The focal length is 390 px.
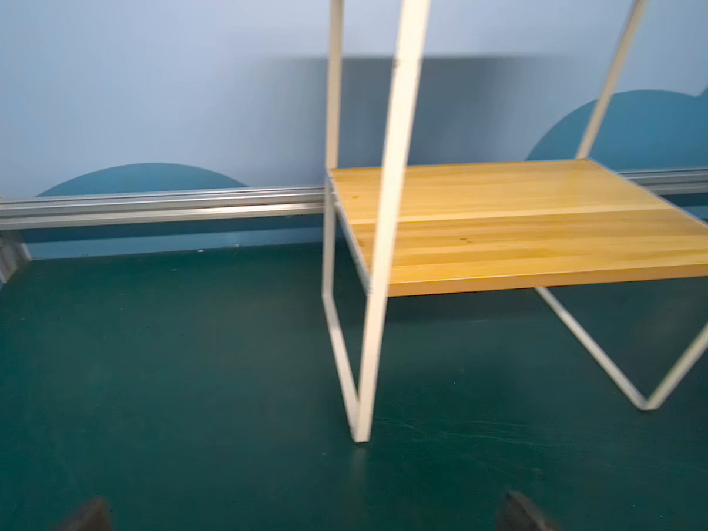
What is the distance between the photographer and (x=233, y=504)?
0.292 metres

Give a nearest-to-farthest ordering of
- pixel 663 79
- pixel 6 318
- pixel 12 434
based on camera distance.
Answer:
pixel 12 434 < pixel 6 318 < pixel 663 79

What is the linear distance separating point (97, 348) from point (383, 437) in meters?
0.310

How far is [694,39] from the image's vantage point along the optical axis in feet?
2.059

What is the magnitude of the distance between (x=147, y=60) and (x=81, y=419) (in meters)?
0.381

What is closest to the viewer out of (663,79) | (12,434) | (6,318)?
(12,434)

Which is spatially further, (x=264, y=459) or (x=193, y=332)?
(x=193, y=332)

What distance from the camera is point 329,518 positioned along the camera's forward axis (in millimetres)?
293

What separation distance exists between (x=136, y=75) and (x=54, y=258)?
270 mm

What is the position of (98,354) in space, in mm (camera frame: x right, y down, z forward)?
(-273, 89, 385)

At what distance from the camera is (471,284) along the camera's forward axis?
27.6cm

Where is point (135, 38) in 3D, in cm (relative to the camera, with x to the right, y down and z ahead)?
(-25.5, -24.5, 43.4)

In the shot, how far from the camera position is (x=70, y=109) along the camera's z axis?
1.481ft

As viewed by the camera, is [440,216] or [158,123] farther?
[158,123]

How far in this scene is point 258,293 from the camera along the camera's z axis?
0.481m

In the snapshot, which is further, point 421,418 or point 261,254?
point 261,254

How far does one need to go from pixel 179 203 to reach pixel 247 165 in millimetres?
110

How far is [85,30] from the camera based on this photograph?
1.366 feet

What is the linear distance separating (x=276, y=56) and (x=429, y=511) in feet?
1.577

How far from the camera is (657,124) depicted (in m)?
0.686

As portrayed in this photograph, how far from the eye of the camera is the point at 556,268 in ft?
0.948

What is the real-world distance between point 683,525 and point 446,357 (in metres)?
0.204

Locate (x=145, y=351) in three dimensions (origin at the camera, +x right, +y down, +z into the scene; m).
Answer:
(-0.224, 0.087, 0.394)
